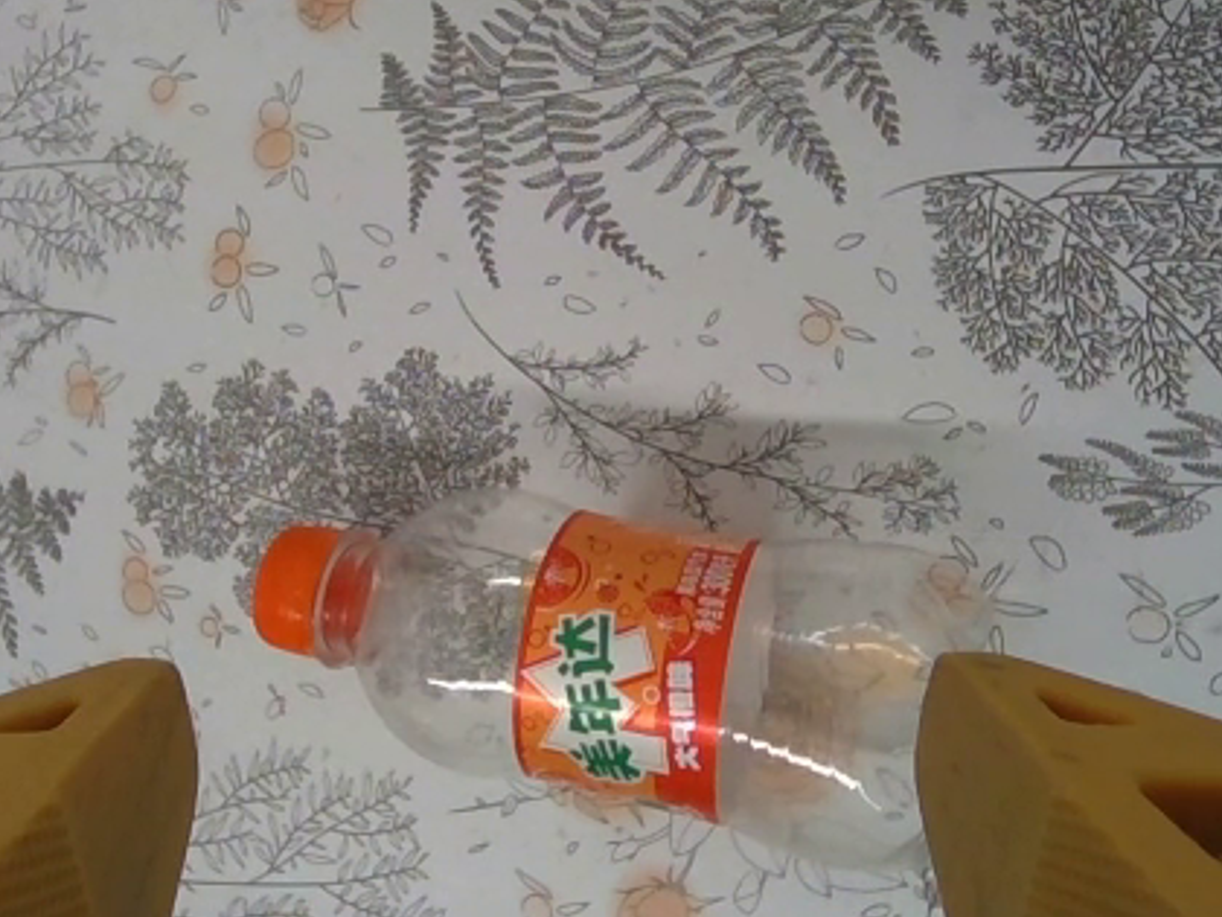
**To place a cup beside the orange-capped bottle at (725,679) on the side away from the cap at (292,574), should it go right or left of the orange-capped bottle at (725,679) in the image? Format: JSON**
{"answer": "right"}

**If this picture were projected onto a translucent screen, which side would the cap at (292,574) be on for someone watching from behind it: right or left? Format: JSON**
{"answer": "right"}

